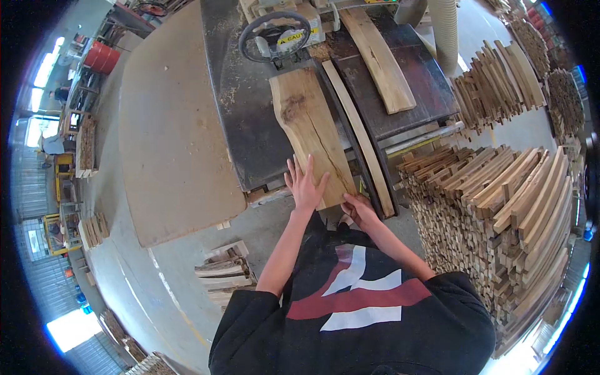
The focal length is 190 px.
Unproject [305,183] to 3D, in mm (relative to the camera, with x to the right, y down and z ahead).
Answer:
(1, 2, 567)

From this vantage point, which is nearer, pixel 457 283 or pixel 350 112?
pixel 457 283

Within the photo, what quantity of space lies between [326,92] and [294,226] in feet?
1.39

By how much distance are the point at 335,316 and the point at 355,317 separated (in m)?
0.03

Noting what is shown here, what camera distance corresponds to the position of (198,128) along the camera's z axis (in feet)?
2.19

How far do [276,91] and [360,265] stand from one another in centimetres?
56.9

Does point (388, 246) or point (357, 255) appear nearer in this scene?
point (357, 255)

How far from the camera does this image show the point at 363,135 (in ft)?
1.74

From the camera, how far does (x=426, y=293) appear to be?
226 mm

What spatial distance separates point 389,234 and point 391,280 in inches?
7.91

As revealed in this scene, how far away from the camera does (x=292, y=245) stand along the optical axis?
0.50 meters

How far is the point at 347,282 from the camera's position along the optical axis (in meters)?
0.32

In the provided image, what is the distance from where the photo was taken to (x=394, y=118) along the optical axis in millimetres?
583

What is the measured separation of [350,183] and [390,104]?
0.956ft

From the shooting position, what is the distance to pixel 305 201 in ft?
1.84

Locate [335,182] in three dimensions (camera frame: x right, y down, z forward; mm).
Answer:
(90, -1, 581)

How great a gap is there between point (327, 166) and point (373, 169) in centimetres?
14.0

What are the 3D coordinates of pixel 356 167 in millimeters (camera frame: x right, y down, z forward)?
(162, -49, 600)

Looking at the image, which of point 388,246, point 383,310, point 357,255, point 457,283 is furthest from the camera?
point 388,246

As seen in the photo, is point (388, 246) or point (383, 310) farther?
point (388, 246)

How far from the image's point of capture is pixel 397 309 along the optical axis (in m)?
0.21

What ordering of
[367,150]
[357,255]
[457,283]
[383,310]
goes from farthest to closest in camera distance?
[367,150] → [357,255] → [457,283] → [383,310]

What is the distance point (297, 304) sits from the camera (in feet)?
0.94
